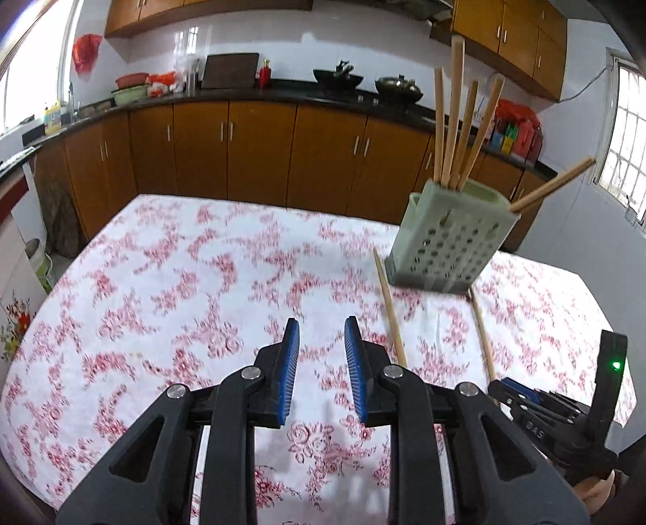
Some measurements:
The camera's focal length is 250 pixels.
**Question:** In the actual world, the spot at (168, 345) is how far from the spot at (241, 241)? In cm, please. Just the number.
**Answer:** 17.0

**Question:** Need depth of the spot at (168, 345) from the camera. In cm, please. Just the number.
**Answer:** 18.8

**Question:** I'm trying to figure out how much farther back the spot at (253, 122) is than the spot at (466, 375). Any idea? In cm, please. Just the number.
**Answer:** 94.2

**Question:** How far off is the spot at (529, 220) from whoever took this picture? In cm, please. Just the number.
**Answer:** 143.9

**Question:** What's the front-to-back distance from the spot at (437, 175) to the spot at (432, 302), relative to the camera? In cm, please. Just the number.
**Answer:** 8.4

